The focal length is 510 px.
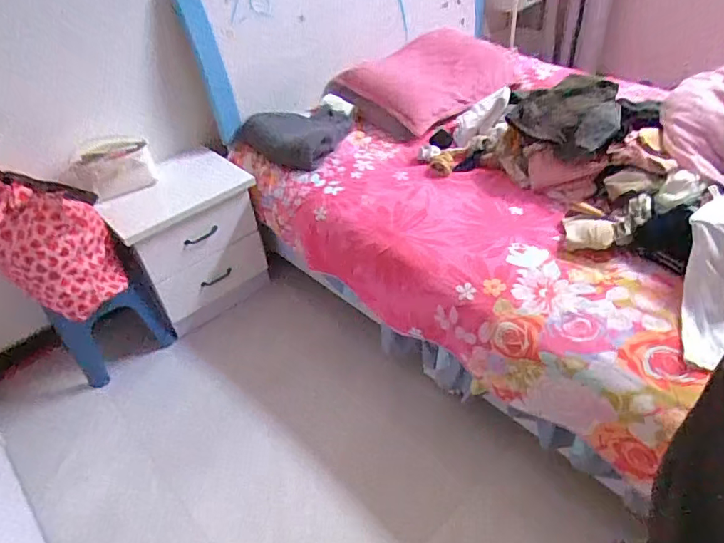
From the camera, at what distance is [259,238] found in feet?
5.818

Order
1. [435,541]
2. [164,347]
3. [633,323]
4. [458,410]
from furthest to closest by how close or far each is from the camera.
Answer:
[164,347] → [458,410] → [435,541] → [633,323]

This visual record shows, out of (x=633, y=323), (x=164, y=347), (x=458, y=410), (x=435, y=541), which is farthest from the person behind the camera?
(x=164, y=347)

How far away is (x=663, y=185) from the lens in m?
1.254

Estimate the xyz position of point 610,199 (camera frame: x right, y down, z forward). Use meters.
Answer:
(0.648, -0.187, 1.317)

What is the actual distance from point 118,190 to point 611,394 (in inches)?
57.71

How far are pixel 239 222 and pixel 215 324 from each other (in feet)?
1.338

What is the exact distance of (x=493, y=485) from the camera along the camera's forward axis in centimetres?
128.4

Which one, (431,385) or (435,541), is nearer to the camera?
(435,541)

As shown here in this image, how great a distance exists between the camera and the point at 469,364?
1.285m

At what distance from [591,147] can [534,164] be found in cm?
15.8

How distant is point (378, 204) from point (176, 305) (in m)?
0.776

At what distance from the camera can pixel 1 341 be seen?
5.283 feet

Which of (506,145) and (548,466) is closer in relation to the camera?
(548,466)

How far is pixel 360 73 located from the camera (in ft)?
5.992

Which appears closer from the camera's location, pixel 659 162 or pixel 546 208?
pixel 659 162

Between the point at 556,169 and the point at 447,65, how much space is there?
2.210ft

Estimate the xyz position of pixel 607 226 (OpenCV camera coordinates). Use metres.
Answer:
(0.617, -0.112, 1.268)

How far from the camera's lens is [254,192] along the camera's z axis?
1.642 m

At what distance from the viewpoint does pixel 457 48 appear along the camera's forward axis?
1.902 m

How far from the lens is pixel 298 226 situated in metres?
1.642

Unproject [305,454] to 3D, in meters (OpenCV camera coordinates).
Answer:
(-0.156, 0.503, 1.402)

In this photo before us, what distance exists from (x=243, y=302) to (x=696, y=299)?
1.388 metres
